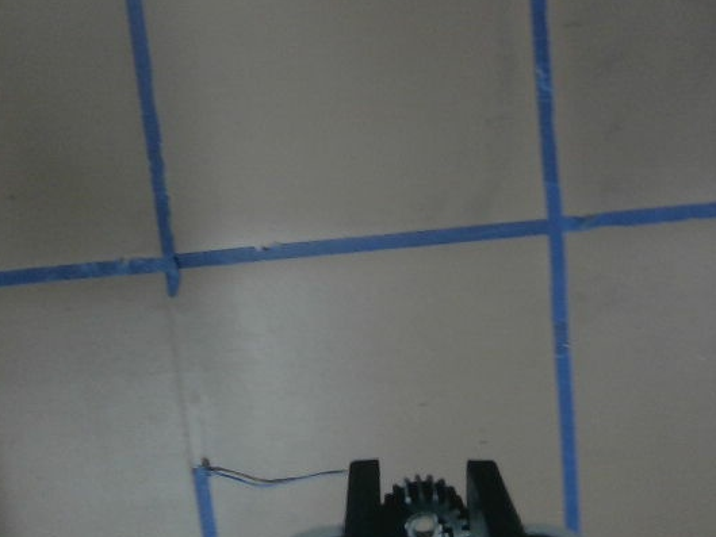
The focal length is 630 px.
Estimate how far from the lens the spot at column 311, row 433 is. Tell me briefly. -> Roughly 419mm.
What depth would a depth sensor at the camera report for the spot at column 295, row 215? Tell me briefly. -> Roughly 398mm from the viewpoint.
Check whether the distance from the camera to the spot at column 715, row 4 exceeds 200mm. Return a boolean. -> true
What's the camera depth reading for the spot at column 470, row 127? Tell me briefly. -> It's about 388mm away.
